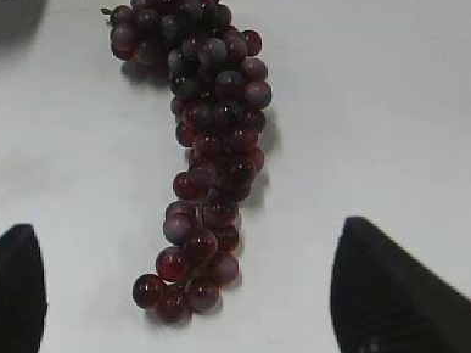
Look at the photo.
Fingertips: closer than 0.17 metres to the grape @ (201, 132)?
[A] No [B] Yes
A
